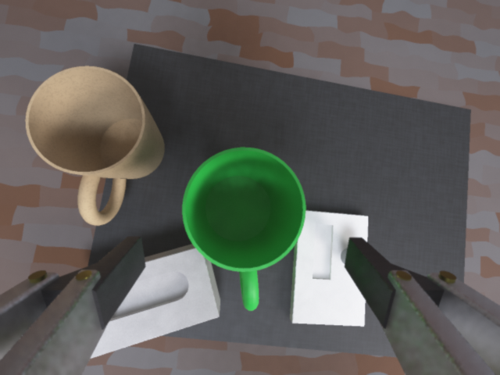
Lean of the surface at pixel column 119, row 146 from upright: 90°
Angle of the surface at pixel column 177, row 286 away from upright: 90°
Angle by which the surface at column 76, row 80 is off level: 87°
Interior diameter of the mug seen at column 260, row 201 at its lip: 68 mm
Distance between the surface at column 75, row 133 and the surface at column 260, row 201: 164 mm
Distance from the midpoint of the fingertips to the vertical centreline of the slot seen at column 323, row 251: 84 mm
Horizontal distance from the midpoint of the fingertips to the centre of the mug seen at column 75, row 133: 126 mm
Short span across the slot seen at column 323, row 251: 18 mm
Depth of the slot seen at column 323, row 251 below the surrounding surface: 3 mm
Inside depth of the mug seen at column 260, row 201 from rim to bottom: 87 mm
